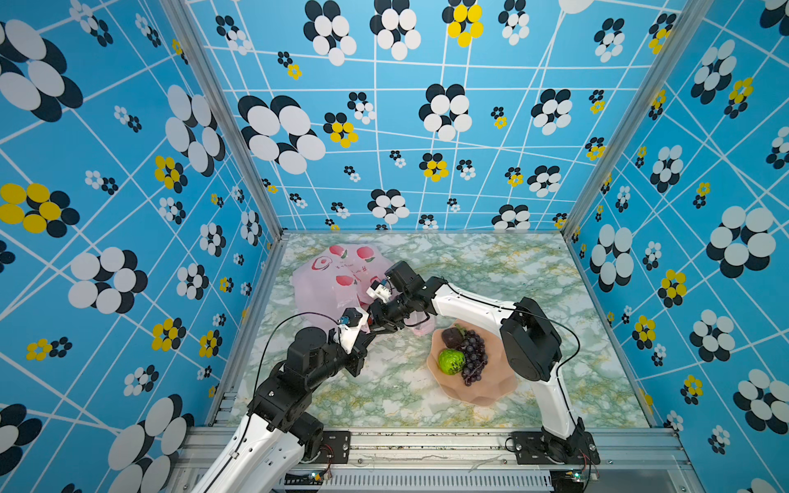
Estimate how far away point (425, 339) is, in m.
0.941
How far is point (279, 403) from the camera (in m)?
0.516
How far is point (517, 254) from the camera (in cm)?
115.7
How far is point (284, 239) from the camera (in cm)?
124.7
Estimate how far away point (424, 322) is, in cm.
75.4
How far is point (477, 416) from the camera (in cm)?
80.2
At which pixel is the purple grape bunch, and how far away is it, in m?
(474, 367), 0.830 m
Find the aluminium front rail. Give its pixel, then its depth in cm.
(400, 459), 73.9 cm
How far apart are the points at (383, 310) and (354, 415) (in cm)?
29.8
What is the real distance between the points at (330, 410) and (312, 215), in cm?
72.9
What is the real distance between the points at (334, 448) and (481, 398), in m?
0.391
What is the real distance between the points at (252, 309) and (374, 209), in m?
0.575
